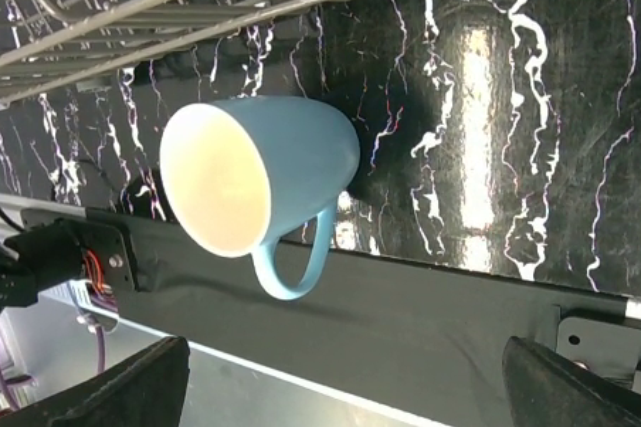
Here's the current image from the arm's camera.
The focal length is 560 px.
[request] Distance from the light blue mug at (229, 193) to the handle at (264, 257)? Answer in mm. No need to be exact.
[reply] ~52 millimetres
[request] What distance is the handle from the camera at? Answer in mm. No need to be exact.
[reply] ~306 millimetres
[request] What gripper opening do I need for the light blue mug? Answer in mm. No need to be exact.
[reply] ~110 millimetres
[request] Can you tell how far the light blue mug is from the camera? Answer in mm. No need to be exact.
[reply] ~331 millimetres
